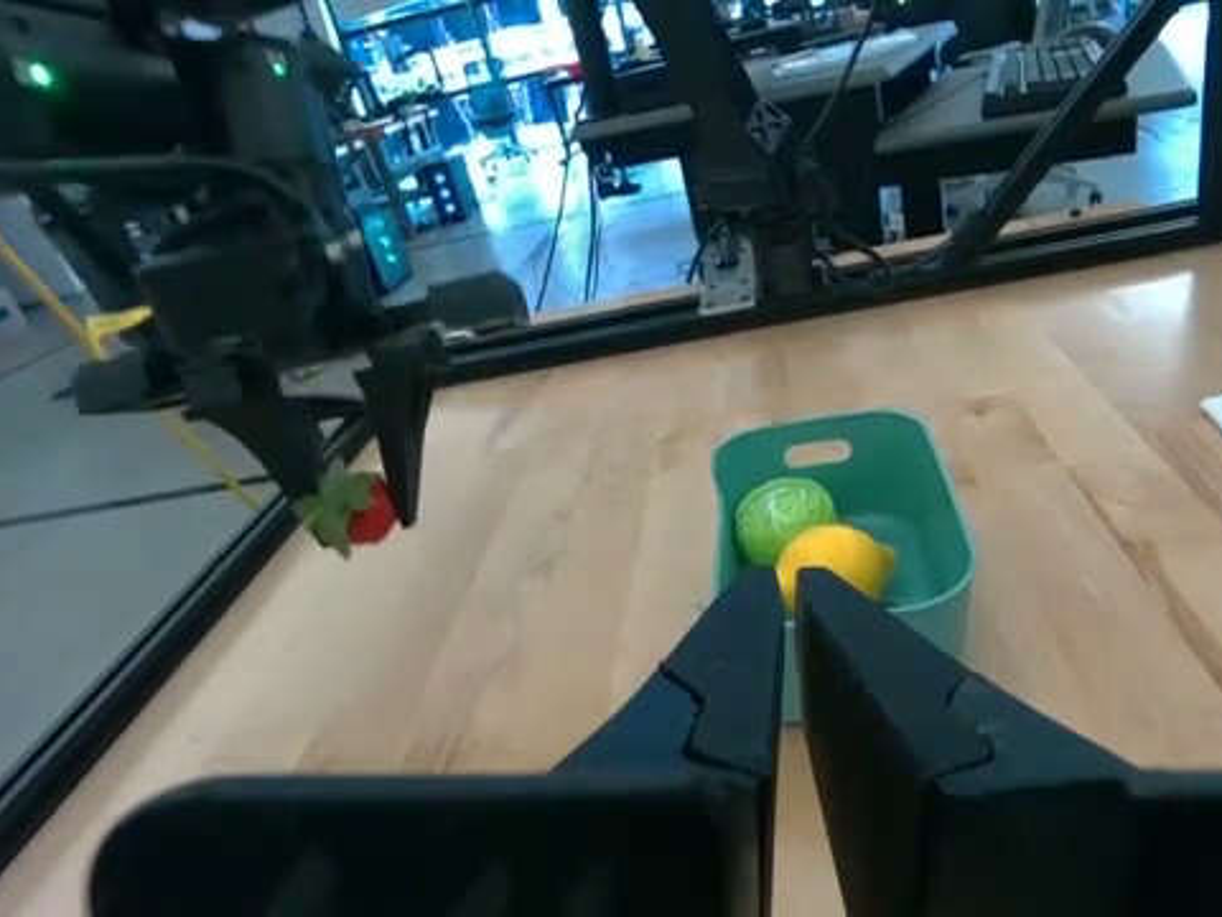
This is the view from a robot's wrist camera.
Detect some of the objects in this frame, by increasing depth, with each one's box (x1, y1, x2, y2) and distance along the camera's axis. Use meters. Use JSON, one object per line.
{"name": "green lime", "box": [736, 476, 838, 565], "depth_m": 0.378}
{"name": "green plastic bin", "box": [713, 410, 975, 723], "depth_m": 0.412}
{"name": "black keyboard", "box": [983, 38, 1102, 117], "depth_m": 1.002}
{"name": "office chair", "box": [466, 76, 530, 181], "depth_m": 4.358}

